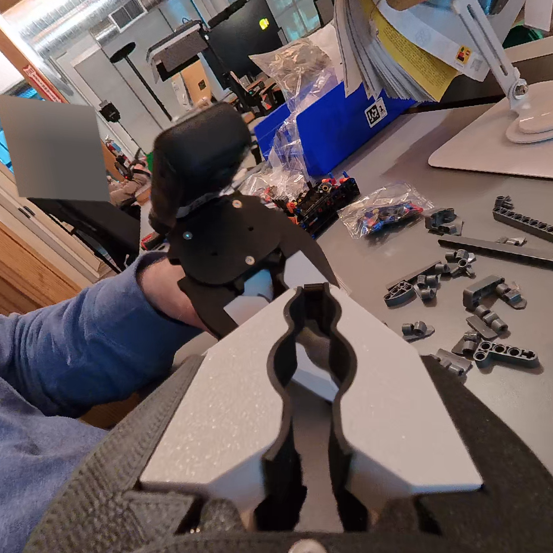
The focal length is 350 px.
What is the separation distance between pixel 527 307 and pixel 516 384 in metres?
0.06

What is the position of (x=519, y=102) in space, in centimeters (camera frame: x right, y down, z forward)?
(28.1, -19.6, 40.1)

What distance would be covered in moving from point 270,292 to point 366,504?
0.19 m

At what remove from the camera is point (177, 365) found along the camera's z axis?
40.7cm

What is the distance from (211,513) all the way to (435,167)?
0.45m

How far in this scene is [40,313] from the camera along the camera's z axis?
373 mm

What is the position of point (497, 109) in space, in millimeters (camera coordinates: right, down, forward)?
(274, -203, 433)

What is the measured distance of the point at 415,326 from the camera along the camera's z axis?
0.24 m

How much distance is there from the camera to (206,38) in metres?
1.89

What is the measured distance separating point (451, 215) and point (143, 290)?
0.28 m

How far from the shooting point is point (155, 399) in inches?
3.18

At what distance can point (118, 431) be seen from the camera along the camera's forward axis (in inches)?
2.88

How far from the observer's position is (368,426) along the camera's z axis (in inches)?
2.73

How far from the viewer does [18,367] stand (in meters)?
0.35

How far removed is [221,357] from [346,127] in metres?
0.59

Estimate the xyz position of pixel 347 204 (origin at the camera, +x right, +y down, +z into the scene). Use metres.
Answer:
(0.099, -0.093, 0.481)

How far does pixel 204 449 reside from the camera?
6.7 cm

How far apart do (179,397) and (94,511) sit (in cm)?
2.7
